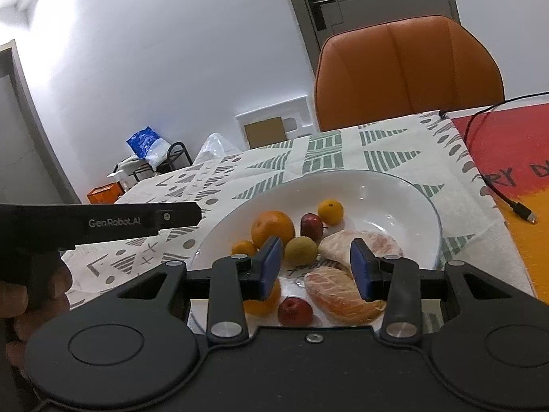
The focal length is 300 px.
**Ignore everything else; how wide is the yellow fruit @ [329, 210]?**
2.4 centimeters

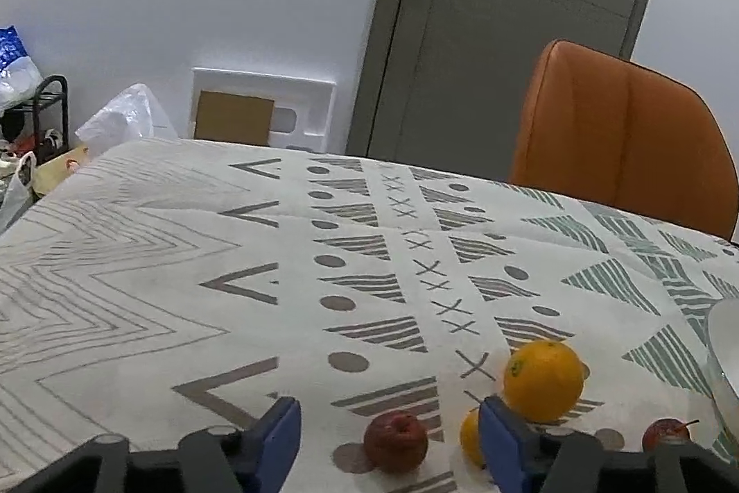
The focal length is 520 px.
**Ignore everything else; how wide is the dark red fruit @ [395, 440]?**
2.5 centimeters

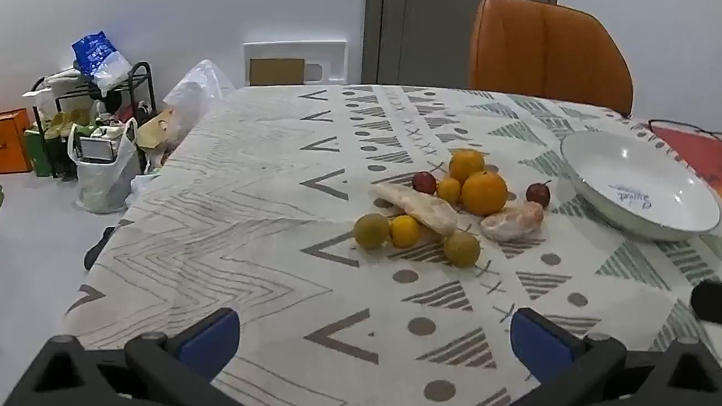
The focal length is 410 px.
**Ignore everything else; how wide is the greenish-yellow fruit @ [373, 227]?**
2.8 centimeters

